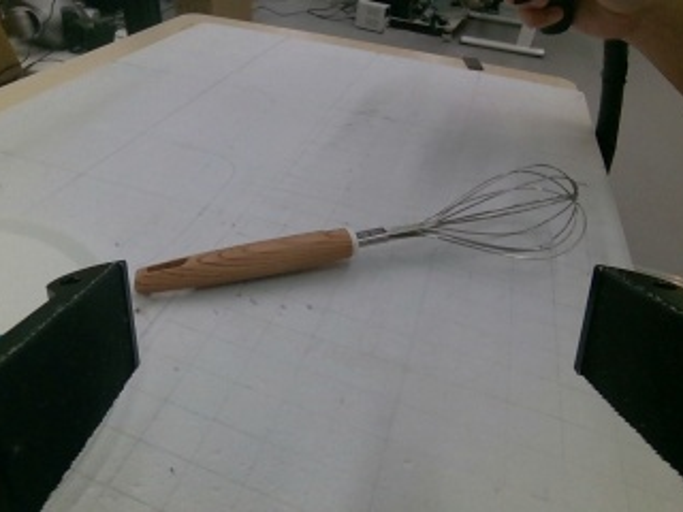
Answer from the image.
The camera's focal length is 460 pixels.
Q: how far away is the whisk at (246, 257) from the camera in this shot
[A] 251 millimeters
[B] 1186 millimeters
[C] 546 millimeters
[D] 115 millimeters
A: [A] 251 millimeters
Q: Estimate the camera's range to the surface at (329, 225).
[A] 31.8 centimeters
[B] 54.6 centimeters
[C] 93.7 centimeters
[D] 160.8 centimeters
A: [A] 31.8 centimeters
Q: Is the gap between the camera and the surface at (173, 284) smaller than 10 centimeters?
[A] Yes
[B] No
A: [B] No
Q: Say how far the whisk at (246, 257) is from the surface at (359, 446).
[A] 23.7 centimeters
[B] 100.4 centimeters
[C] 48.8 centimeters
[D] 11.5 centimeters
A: [D] 11.5 centimeters
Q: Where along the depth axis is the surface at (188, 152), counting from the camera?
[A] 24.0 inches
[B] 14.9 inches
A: [B] 14.9 inches
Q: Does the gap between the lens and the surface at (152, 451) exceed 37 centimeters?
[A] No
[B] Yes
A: [A] No
